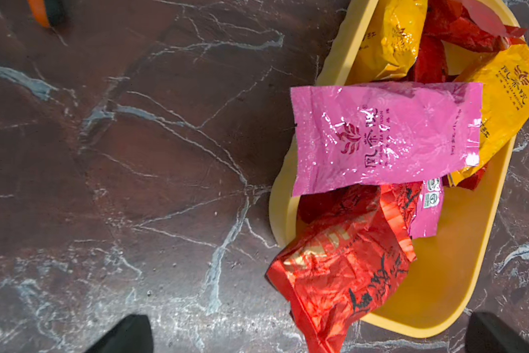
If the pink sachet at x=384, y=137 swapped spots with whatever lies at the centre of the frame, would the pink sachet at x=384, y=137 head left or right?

left

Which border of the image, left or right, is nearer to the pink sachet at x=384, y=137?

right

